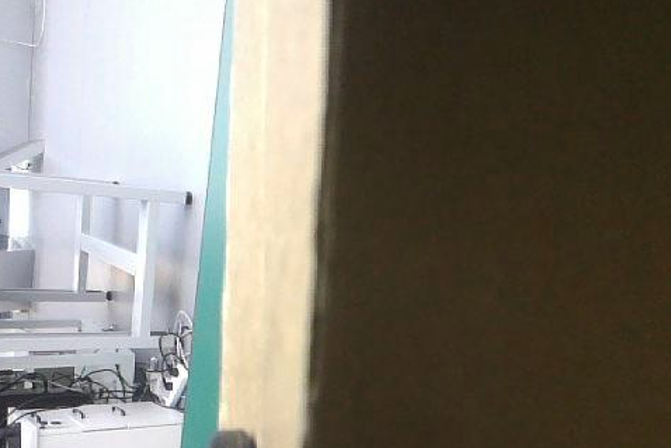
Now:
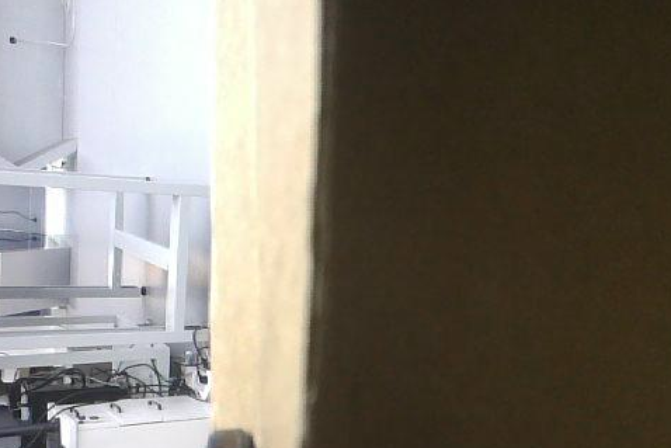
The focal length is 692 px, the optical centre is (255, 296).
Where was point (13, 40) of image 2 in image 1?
out of view
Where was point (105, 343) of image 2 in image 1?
[69, 347]
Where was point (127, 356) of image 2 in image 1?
[90, 360]
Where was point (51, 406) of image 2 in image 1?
[11, 411]
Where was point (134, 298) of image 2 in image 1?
[99, 302]
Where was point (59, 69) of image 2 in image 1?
[27, 70]
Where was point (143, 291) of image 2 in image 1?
[109, 296]
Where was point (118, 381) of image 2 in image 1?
[81, 386]
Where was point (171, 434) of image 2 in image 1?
[135, 440]
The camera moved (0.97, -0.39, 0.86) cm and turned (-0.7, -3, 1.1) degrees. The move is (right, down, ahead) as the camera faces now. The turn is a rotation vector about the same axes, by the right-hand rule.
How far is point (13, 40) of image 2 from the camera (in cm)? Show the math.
Match in image 1: out of view, so can't triangulate
Depth ≈ 353.2 cm
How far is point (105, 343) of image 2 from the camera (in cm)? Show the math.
Match in image 1: (69, 347)
Lens distortion: small
With the camera's turn undone = (69, 347) rotated by (0.7, 3, -1.1) degrees = (108, 341)
Shift in x = 108 − 105 = 3 px, too small to triangulate
Depth ≈ 259.6 cm
